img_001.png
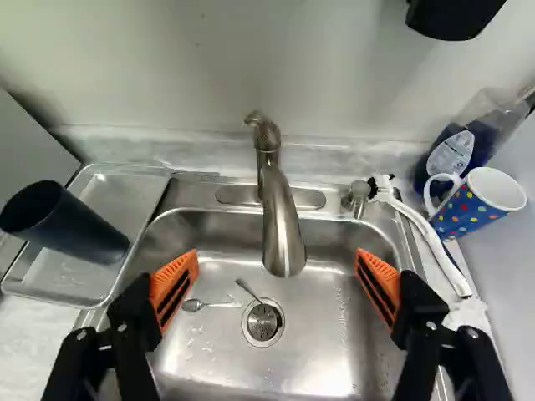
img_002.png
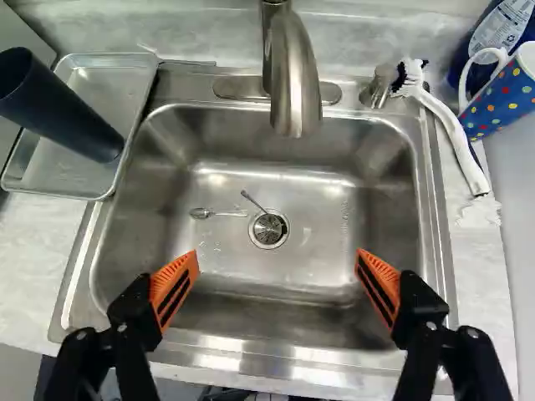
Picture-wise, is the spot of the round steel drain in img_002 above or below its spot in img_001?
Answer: above
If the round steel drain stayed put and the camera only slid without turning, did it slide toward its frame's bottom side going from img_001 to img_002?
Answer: yes
